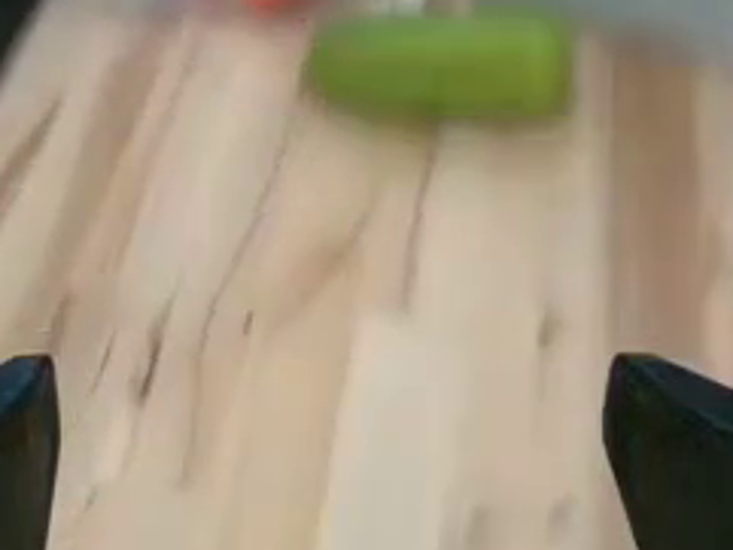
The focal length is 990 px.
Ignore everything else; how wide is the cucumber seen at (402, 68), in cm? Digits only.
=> 4.5
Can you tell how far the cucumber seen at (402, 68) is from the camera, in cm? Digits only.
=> 44.1
